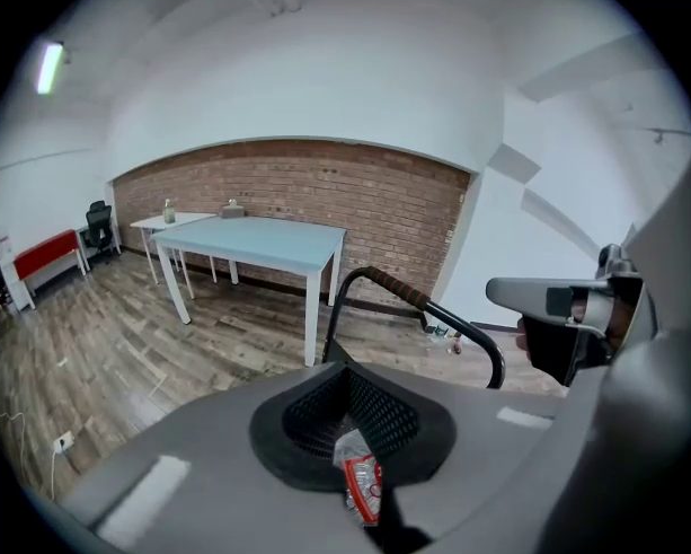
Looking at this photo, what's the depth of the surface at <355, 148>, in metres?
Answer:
about 1.091 m
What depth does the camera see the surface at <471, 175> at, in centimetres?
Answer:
about 103.3 cm
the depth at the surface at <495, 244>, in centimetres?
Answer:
about 105.5 cm
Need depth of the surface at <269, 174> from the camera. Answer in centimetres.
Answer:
about 122.9 cm
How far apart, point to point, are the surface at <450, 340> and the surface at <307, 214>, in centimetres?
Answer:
about 171.7 cm
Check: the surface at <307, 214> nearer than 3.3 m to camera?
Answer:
yes
